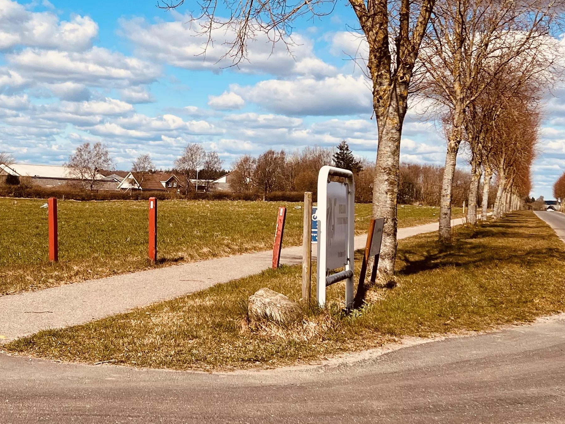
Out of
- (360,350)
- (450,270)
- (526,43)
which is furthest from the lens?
(526,43)

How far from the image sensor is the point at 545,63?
24.9m

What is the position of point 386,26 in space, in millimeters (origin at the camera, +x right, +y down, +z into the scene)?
(1679, -3043, 12078)

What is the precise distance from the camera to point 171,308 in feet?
32.7

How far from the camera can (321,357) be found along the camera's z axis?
740 cm

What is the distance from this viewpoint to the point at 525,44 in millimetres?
22727

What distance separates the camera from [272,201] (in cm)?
7923

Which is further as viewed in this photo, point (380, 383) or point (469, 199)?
point (469, 199)

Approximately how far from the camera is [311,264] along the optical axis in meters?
9.76

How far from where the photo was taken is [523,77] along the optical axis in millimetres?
25182

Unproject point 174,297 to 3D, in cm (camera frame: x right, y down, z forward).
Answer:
(-165, 129, 1111)

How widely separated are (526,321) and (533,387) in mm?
3501

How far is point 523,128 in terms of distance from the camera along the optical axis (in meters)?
42.8

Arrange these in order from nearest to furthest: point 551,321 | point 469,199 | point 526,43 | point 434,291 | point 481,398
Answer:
point 481,398, point 551,321, point 434,291, point 526,43, point 469,199

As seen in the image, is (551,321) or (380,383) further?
(551,321)

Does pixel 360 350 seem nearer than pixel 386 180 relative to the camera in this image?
Yes

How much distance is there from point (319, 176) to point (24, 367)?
435 centimetres

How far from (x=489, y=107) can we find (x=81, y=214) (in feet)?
61.7

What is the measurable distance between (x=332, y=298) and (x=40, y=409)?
5651 millimetres

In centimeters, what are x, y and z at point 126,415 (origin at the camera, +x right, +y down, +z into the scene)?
(-111, 142, 517)

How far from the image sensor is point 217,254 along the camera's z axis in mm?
19192

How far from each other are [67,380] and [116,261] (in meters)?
10.0

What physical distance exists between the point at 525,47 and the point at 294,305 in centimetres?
1695
